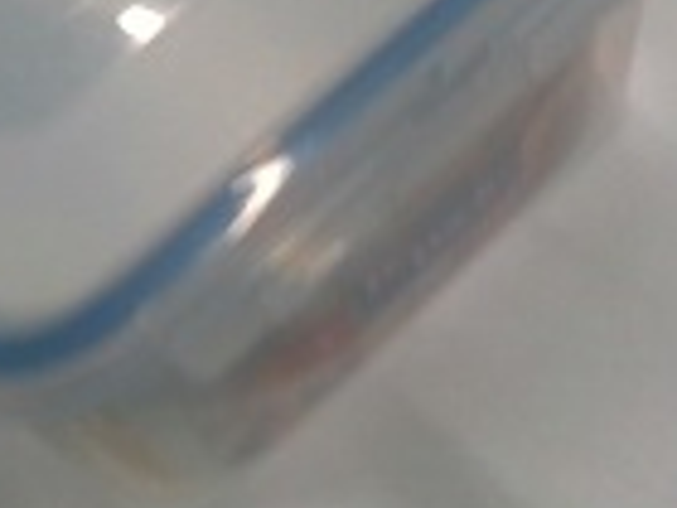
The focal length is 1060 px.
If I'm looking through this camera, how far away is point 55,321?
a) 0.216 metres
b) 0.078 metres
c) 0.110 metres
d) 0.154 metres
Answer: c) 0.110 metres
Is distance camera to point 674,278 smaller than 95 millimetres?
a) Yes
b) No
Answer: b) No
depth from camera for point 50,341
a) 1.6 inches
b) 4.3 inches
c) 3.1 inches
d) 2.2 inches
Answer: b) 4.3 inches
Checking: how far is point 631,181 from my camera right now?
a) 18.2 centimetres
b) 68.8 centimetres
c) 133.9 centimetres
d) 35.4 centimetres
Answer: a) 18.2 centimetres
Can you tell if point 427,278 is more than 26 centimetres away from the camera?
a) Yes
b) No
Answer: b) No
